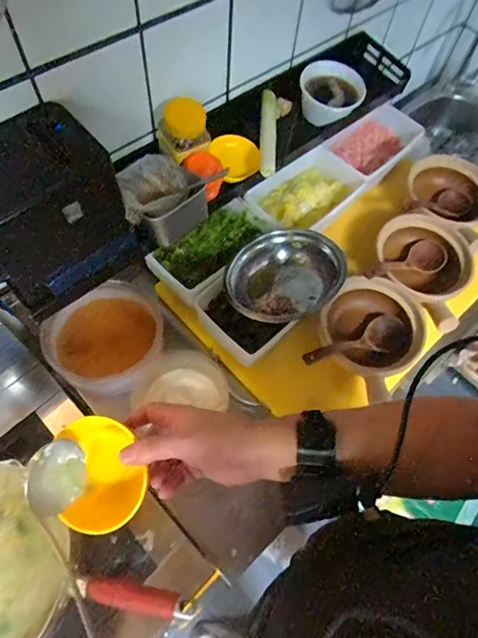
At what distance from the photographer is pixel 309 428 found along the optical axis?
1.386ft

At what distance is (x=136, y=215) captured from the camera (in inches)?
23.17

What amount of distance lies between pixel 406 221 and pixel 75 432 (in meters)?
0.636

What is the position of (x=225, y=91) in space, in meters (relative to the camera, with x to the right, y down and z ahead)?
(-0.022, -0.390, 0.754)

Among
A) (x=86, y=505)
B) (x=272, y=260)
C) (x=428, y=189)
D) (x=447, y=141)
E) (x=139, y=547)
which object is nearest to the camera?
(x=86, y=505)

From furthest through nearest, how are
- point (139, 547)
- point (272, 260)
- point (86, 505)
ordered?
point (272, 260)
point (139, 547)
point (86, 505)

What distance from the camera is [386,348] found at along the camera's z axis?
0.696 metres

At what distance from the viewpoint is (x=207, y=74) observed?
765 millimetres

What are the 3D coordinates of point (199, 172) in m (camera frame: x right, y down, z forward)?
(-0.057, -0.214, 0.642)

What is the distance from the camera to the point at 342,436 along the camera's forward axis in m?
0.422

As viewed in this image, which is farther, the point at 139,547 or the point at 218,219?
the point at 218,219

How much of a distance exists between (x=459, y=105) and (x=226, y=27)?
0.763 meters

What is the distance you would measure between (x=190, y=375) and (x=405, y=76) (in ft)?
2.451

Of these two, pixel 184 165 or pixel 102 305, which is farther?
pixel 102 305

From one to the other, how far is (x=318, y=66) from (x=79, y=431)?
715mm

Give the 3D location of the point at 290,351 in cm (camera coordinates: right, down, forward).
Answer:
(8.5, 5.4, 72.9)

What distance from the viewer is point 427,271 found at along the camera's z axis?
0.798 meters

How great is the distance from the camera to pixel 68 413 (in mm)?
669

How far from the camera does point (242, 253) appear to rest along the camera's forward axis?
0.724 meters

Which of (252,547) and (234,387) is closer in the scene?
(252,547)

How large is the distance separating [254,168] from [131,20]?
279 millimetres

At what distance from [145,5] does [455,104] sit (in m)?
0.843

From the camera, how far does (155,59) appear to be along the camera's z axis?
788mm
